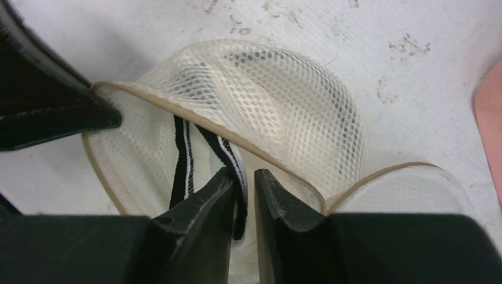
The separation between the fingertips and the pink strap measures 23.5 cm.
